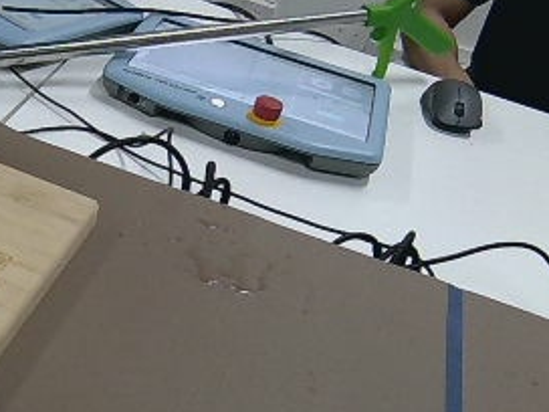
<question>What is the depth value of pixel (x=29, y=5)?
A: 40.1 inches B: 27.8 inches C: 83.0 inches D: 57.6 inches</question>
<answer>A: 40.1 inches</answer>
<question>does the camera sit more than 20 inches from pixel (x=79, y=35)
A: No B: Yes</question>
<answer>B: Yes</answer>
<question>please estimate depth for pixel (x=384, y=77)
A: 103.7 inches B: 48.7 inches</question>
<answer>B: 48.7 inches</answer>
<question>Depth comparison between pixel (x=453, y=322) and pixel (x=453, y=75): which is farther?
A: pixel (x=453, y=75) B: pixel (x=453, y=322)</question>
<answer>A: pixel (x=453, y=75)</answer>
<question>How far does the camera sit from pixel (x=398, y=328)?
A: 23.0 inches B: 15.6 inches</question>
<answer>A: 23.0 inches</answer>
<question>Find the distance between pixel (x=453, y=75) and pixel (x=519, y=3).
A: 11.6 inches B: 23.3 inches</question>
<answer>A: 11.6 inches</answer>
<question>What distance is pixel (x=519, y=3) from the camera at?
A: 29.9 inches B: 13.7 inches C: 6.3 inches D: 64.8 inches</question>
<answer>D: 64.8 inches</answer>
